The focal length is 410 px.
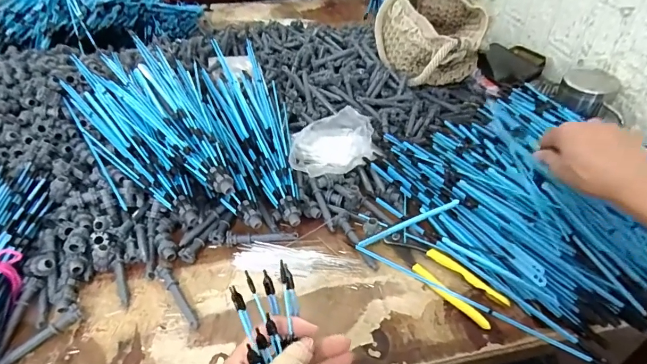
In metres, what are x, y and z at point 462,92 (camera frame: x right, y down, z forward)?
(0.288, -0.185, 0.845)

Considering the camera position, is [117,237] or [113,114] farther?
[113,114]

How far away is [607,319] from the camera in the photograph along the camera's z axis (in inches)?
17.46

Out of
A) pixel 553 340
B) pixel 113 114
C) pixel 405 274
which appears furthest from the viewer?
pixel 113 114

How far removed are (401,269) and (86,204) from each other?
0.442 m

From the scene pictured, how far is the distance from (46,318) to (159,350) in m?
0.144

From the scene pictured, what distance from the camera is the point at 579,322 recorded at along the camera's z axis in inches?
17.89

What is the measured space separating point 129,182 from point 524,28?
0.854 m

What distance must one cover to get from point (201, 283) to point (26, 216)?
248mm

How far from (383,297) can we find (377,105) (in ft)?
1.267

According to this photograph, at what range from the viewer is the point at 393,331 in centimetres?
46.0

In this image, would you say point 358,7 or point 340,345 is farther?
point 358,7

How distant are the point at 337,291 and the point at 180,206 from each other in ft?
0.761

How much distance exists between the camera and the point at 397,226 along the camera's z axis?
0.539m

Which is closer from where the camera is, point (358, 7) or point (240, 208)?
point (240, 208)

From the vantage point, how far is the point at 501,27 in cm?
96.2

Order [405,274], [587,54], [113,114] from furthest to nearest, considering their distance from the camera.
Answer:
[587,54], [113,114], [405,274]

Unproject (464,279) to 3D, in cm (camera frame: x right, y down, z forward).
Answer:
(17.5, 12.0, 50.5)

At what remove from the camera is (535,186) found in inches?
20.98

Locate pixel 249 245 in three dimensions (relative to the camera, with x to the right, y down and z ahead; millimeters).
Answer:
(-101, 87, 559)

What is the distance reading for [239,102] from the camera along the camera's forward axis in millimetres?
675

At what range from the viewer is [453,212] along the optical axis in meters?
0.543

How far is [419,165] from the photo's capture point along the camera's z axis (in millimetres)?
594
